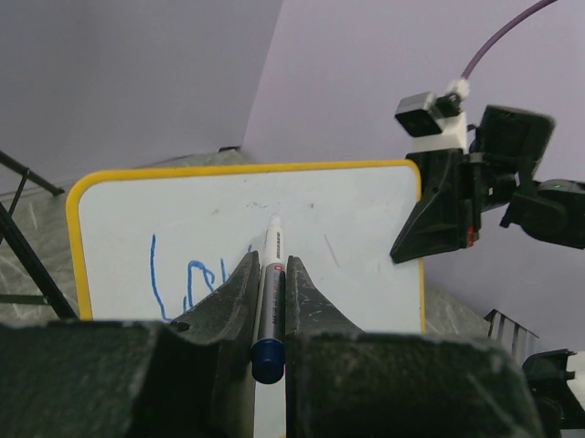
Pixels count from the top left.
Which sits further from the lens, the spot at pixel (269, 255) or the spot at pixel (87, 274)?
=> The spot at pixel (87, 274)
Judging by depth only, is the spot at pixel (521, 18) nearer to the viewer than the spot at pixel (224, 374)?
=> No
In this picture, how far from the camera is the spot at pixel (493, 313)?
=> Approximately 73.0 centimetres
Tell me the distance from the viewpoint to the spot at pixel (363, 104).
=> Approximately 74.4 centimetres
